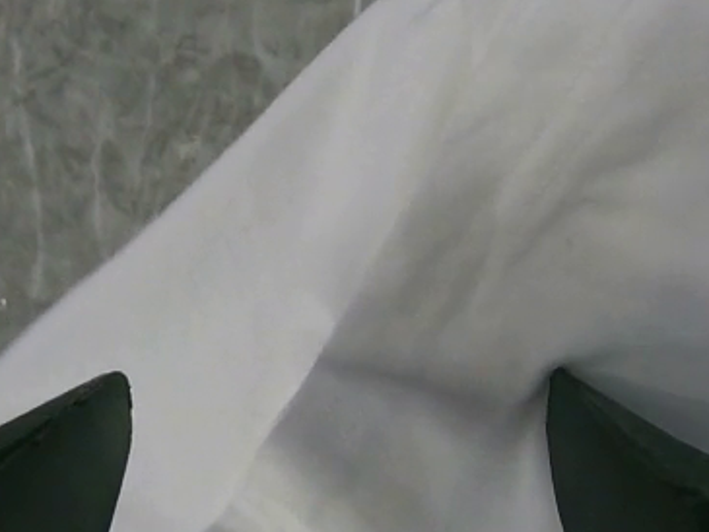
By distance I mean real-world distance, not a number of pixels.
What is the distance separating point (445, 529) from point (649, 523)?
3.15 inches

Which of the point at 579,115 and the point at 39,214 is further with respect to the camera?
the point at 39,214

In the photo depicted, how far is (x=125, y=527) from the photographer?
0.243 m

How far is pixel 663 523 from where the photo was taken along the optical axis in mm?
88

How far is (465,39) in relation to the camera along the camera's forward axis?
0.147m

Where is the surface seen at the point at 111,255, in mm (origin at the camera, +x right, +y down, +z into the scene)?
(-73, -3, 230)

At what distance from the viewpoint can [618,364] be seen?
13.8 centimetres

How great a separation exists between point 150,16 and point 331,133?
0.066 m

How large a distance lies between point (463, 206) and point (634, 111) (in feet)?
0.117

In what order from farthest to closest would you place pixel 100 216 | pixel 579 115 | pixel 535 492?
pixel 100 216, pixel 535 492, pixel 579 115

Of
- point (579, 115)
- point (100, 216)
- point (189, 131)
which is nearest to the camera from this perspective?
point (579, 115)

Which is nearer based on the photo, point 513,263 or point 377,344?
point 513,263

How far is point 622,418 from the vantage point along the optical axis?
4.44 inches

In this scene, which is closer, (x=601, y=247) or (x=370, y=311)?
(x=601, y=247)

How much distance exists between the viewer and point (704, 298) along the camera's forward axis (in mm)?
127

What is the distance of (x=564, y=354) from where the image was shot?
143mm

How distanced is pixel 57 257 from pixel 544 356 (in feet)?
0.552

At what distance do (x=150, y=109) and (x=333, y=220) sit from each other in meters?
0.068

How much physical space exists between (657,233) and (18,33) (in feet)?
0.654

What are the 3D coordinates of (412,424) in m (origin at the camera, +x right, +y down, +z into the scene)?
(0.013, 0.035, 0.166)

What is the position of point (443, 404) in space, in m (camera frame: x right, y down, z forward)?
(0.019, 0.029, 0.161)

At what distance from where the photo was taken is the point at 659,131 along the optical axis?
12.7 centimetres

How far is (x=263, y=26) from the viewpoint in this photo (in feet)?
0.589
